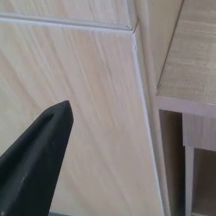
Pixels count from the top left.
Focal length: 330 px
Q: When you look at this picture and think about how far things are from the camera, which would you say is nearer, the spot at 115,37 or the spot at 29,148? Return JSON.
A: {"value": "spot at 29,148"}
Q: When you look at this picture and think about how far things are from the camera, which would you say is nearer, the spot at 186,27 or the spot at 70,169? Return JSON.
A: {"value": "spot at 186,27"}
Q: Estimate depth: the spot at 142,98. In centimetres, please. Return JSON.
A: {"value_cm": 35.2}
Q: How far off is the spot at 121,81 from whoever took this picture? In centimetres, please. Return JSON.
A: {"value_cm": 33.7}
